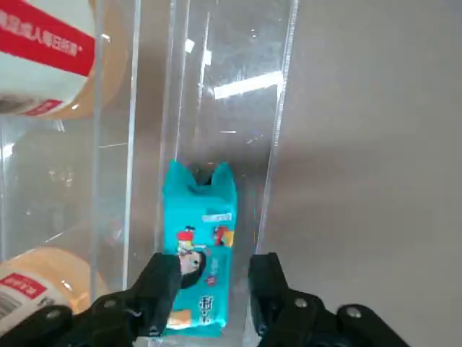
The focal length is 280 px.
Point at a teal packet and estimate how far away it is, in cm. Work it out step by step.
Pixel: (199, 211)
Edge pixels: (164, 249), (232, 249)
Apparent size = 232 − 164 = 68 px
Real size ≈ 4.4 cm
Depth = focal length × real size ÷ apparent size = 280 × 4.4 ÷ 68 = 18.1 cm
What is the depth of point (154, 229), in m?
0.224
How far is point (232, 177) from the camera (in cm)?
19.2
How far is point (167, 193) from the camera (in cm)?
17.5
